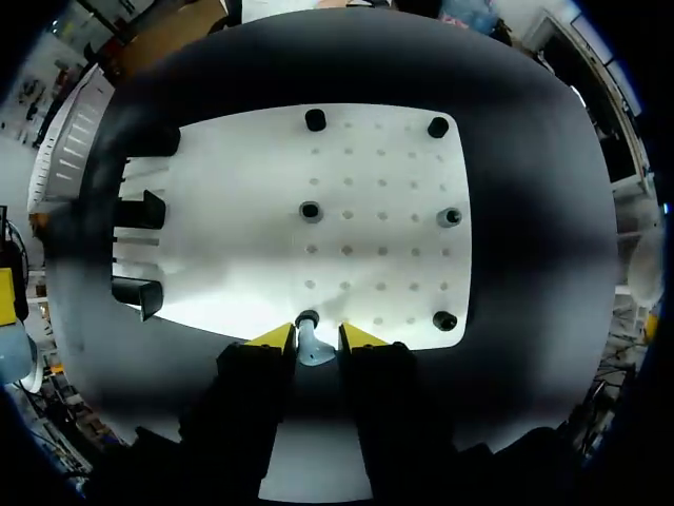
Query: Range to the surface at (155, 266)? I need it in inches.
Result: About 5.4 in from the camera.
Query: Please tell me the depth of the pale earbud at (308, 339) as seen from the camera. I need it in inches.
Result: Estimated at 3.6 in.
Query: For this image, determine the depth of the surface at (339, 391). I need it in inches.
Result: Approximately 4.9 in.
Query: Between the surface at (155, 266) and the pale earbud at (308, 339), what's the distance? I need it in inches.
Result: Estimated: 5.4 in.
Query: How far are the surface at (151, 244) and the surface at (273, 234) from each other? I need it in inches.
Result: Roughly 4.3 in.
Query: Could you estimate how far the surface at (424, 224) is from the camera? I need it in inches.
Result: That's 4.8 in.
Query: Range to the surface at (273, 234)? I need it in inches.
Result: 5.1 in.
